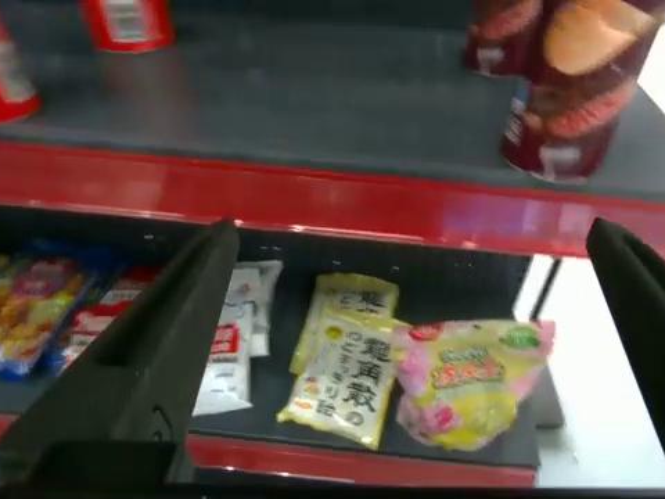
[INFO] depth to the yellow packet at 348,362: 64 centimetres.
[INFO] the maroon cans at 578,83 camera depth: 22 centimetres.
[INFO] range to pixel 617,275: 11 centimetres.
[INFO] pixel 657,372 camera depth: 9 centimetres.
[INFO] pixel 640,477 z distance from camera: 104 centimetres.
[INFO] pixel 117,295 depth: 74 centimetres.
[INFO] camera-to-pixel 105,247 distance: 82 centimetres.
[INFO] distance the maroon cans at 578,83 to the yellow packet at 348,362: 49 centimetres.
